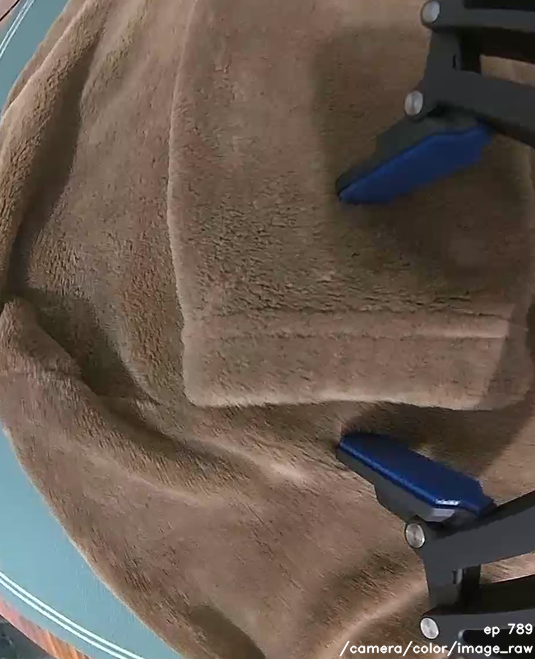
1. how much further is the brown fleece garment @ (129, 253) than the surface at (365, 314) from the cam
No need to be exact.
My estimate is 1 inch.
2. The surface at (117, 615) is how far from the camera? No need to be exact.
About 6 inches.
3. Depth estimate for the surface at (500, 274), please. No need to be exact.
It's 4 inches away.
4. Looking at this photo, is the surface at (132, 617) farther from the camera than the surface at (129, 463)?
Yes
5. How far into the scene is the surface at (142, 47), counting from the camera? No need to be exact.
The depth is 5 inches.
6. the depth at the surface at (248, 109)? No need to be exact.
Around 4 inches.
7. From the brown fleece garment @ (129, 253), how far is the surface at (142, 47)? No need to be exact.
Close to 4 inches.
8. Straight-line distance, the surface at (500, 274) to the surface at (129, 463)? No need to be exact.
Looks like 6 inches.
